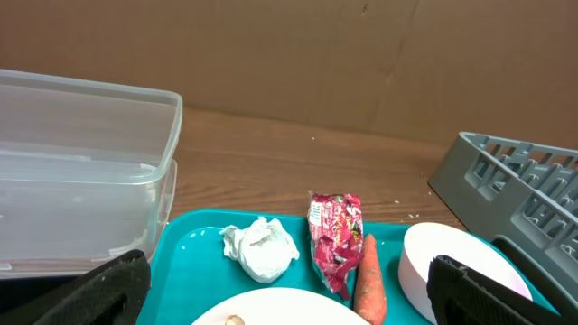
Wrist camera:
Query: To put the white bowl @ (432, 239) where the white tissue is, should it go right or left in the photo?
Result: left
Query: If the gripper moves right, does it get farther from the red crinkled snack wrapper? (Y/N)
Result: N
Query: Would the fingertips overshoot the white tissue if the gripper advanced 300 mm? (Y/N)
Result: Y
Query: If the camera-carrying gripper advances 100 mm, do the fingertips travel past the point even with the white bowl @ (432, 239)? (Y/N)
Result: N
